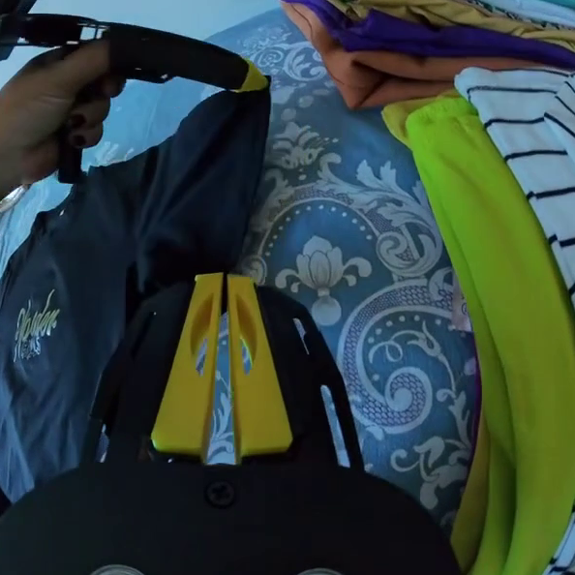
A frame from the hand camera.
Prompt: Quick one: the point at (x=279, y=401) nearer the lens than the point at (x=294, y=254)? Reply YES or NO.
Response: YES

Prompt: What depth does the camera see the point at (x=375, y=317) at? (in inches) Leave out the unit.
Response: 7.5

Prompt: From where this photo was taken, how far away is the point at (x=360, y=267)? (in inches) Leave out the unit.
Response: 8.1

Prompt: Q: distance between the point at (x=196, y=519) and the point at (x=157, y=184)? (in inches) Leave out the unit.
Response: 14.9

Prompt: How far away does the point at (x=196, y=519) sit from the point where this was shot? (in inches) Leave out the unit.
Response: 1.5

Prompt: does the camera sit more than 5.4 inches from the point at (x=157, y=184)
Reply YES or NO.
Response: YES

